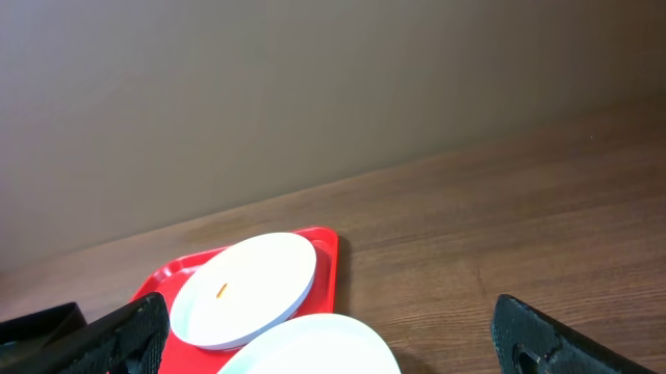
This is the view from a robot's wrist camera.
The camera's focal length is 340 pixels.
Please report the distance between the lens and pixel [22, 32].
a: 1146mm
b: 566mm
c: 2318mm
b
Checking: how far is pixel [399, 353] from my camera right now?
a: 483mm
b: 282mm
b
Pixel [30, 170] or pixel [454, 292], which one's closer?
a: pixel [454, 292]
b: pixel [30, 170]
a
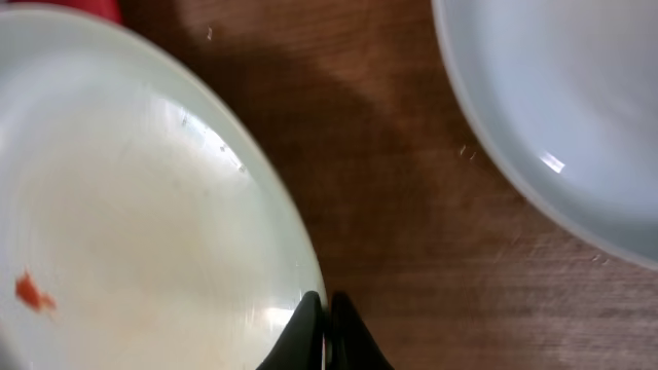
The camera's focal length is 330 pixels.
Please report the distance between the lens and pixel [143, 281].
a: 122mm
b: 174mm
a
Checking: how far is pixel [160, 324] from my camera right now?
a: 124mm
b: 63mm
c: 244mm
a
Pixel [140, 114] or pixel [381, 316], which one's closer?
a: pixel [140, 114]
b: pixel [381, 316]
a
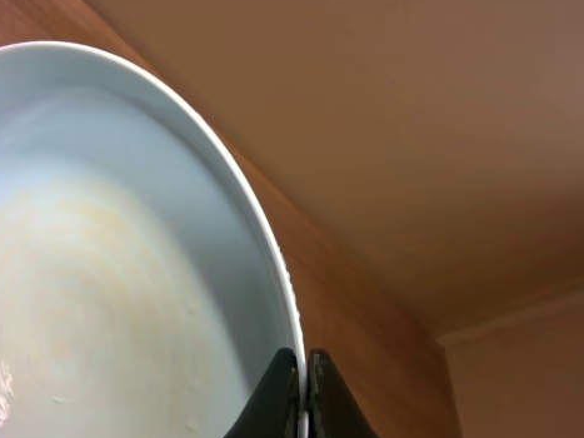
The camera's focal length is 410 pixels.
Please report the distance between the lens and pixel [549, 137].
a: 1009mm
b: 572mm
b
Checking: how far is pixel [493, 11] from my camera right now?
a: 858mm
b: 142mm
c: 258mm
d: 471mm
d
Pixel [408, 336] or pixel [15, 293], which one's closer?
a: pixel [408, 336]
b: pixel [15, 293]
b
